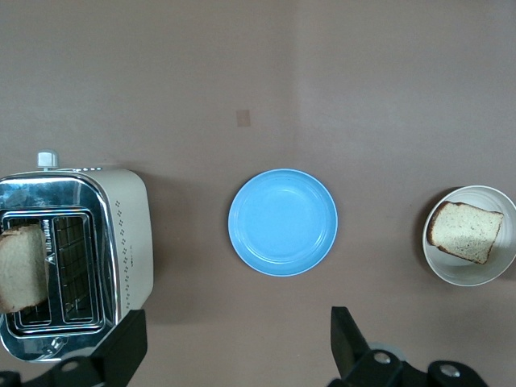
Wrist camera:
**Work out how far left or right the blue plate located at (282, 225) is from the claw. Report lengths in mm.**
Right by 50 mm.

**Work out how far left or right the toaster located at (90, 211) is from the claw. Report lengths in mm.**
Left by 202 mm.

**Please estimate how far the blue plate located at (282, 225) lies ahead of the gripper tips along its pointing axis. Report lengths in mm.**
418 mm.

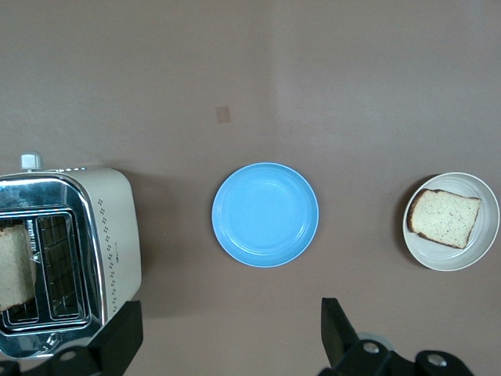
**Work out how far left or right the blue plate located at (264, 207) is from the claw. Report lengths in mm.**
Right by 32 mm.

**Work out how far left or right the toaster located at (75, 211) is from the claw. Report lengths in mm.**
Left by 218 mm.

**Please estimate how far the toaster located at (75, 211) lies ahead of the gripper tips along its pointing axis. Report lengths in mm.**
224 mm.

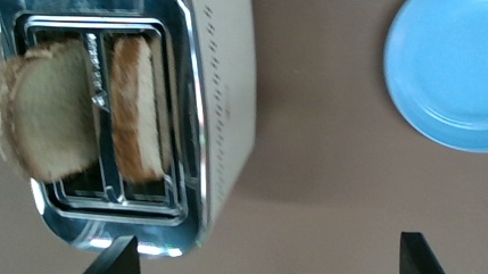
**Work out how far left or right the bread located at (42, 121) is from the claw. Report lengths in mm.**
Left by 172 mm.

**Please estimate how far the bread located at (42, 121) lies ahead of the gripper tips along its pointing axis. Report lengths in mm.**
146 mm.

